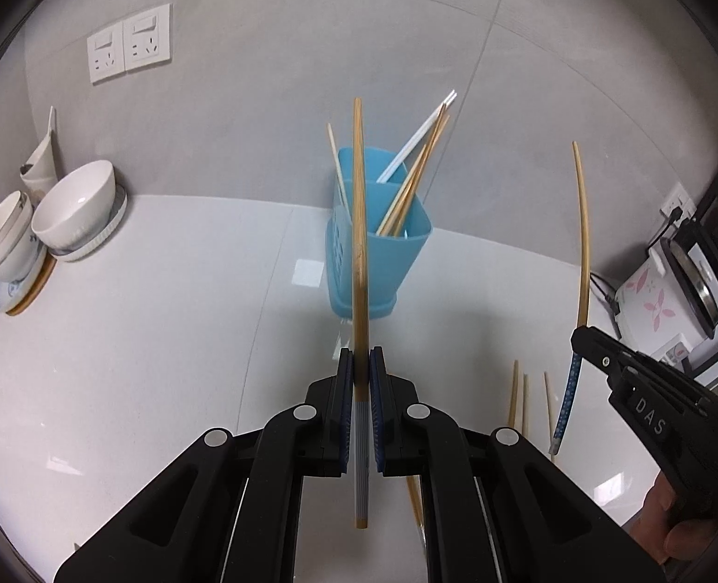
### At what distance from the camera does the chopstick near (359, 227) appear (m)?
0.136 meters

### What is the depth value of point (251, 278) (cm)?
33.4 centimeters

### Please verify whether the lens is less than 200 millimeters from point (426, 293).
no

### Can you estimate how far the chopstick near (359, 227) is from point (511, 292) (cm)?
35.8 centimeters

